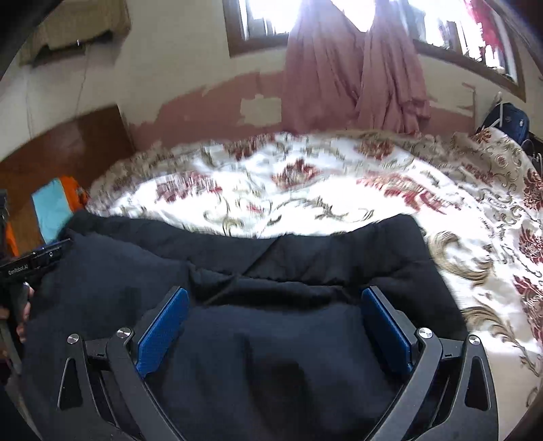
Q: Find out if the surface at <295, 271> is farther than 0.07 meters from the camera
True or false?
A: True
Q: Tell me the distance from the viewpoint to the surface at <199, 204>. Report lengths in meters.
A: 0.36 meters
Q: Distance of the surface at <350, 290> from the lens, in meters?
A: 0.12 meters
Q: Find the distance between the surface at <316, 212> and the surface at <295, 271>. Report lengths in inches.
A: 6 inches
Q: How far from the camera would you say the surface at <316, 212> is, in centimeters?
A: 26 centimeters
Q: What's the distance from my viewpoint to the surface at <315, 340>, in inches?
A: 4 inches
